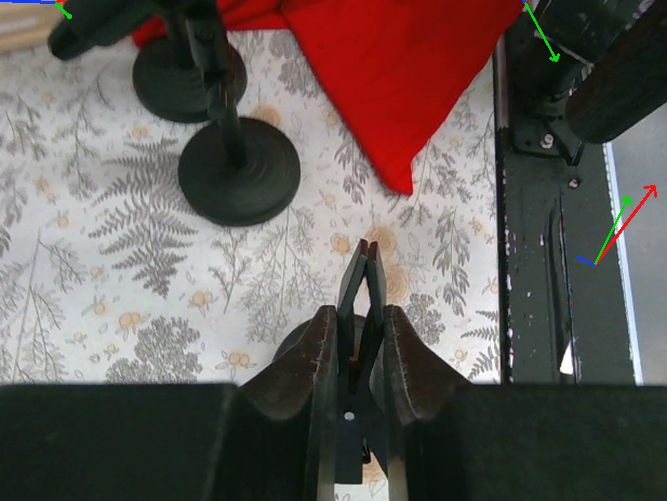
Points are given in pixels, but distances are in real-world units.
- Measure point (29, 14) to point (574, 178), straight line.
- 21.9 in.
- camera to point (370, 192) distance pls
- 17.9 in.
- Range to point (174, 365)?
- 15.3 in.
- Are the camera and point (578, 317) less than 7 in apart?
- No.
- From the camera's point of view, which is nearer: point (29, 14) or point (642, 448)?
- Point (642, 448).
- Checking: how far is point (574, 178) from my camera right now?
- 18.6 in.
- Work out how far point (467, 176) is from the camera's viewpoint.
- 18.5 in.
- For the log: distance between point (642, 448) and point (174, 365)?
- 15.7 in.
